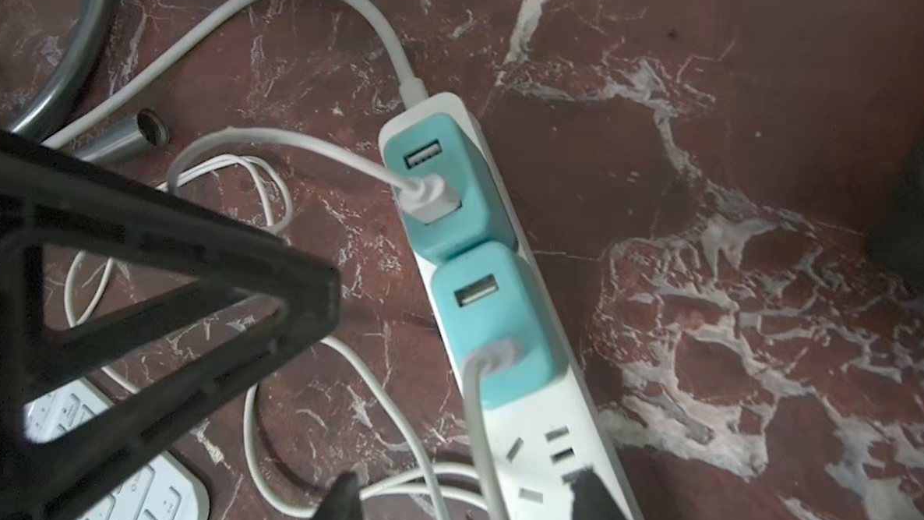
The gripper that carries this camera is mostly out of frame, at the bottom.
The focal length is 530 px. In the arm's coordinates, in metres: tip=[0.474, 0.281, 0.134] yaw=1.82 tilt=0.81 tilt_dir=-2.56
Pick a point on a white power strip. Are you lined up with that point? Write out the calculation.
White power strip: at (549, 441)
Where the gripper would land, going straight down: (549, 439)
Error right in the picture: about 0.000 m
Error up in the picture: about -0.001 m
Picture right, in the arm's axes = (cos(yaw), sin(yaw)) = (cos(1.82), sin(1.82)) = (-0.247, 0.969)
Picture up, in the arm's axes = (-sin(yaw), cos(yaw)) = (-0.969, -0.247)
Move = error right * picture right + error up * picture up = 0.000 * (-0.247, 0.969) + (-0.001) * (-0.969, -0.247) = (0.001, 0.000) m
New position = tip + move = (0.474, 0.281) + (0.001, 0.000) = (0.475, 0.281) m
Distance to move = sqrt(0.001^2 + 0.000^2) = 0.001 m
Lined up (within 0.02 m)? 0.001 < 0.02, so yes
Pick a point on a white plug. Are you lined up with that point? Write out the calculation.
White plug: at (424, 197)
Where the gripper would land, going straight down: (549, 439)
Error right in the picture: about -0.023 m
Error up in the picture: about 0.064 m
Picture right, in the arm's axes = (cos(yaw), sin(yaw)) = (cos(1.82), sin(1.82)) = (-0.247, 0.969)
Picture up, in the arm's axes = (-sin(yaw), cos(yaw)) = (-0.969, -0.247)
Move = error right * picture right + error up * picture up = -0.023 * (-0.247, 0.969) + 0.064 * (-0.969, -0.247) = (-0.056, -0.038) m
New position = tip + move = (0.474, 0.281) + (-0.056, -0.038) = (0.418, 0.243) m
Distance to move = sqrt((-0.056)^2 + (-0.038)^2) = 0.068 m
Lined up (within 0.02 m)? 0.068 >= 0.02, so no
